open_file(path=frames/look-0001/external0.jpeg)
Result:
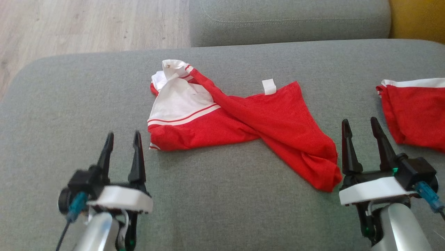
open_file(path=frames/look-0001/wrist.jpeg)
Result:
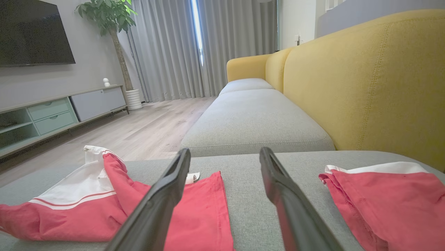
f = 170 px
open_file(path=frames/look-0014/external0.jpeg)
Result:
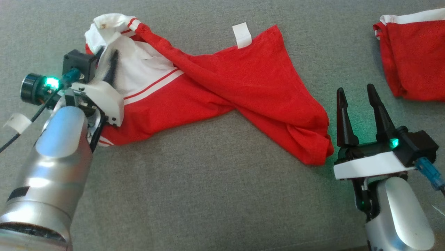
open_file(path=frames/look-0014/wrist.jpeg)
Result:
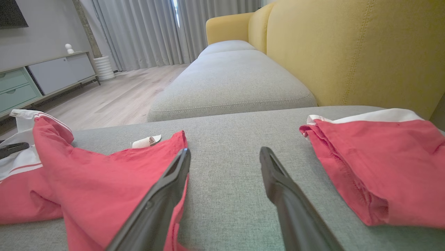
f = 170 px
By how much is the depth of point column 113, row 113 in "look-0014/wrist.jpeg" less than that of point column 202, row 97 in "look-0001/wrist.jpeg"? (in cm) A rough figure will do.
214 centimetres
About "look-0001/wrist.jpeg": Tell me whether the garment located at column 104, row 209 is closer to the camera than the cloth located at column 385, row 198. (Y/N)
N
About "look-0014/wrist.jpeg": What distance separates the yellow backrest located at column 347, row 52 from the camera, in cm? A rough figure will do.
about 43 centimetres
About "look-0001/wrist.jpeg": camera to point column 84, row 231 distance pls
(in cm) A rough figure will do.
about 23 centimetres
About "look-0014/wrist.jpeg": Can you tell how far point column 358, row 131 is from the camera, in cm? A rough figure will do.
about 20 centimetres
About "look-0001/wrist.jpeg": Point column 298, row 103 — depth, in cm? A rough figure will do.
about 103 centimetres
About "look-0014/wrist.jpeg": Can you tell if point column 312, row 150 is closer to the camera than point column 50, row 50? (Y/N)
Y
